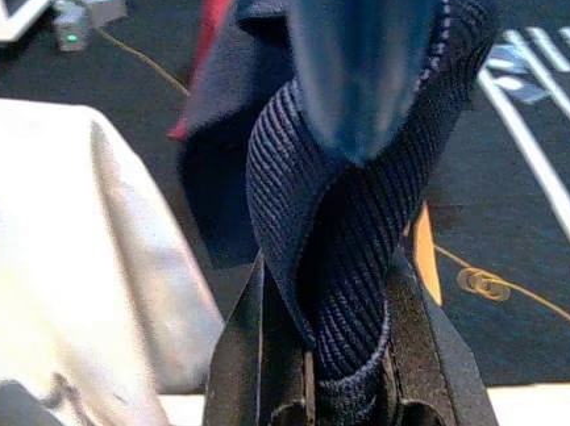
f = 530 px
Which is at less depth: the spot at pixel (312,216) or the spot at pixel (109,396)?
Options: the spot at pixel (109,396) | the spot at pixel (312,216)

the spot at pixel (312,216)

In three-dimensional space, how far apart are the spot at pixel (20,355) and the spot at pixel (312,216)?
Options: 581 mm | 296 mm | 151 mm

296 mm

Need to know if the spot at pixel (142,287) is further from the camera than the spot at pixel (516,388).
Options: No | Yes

No

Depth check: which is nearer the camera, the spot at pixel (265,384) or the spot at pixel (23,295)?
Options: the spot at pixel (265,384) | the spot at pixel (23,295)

the spot at pixel (265,384)

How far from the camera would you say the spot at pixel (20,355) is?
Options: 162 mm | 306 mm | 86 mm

306 mm

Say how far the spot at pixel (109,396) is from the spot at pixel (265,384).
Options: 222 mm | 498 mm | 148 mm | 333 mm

333 mm

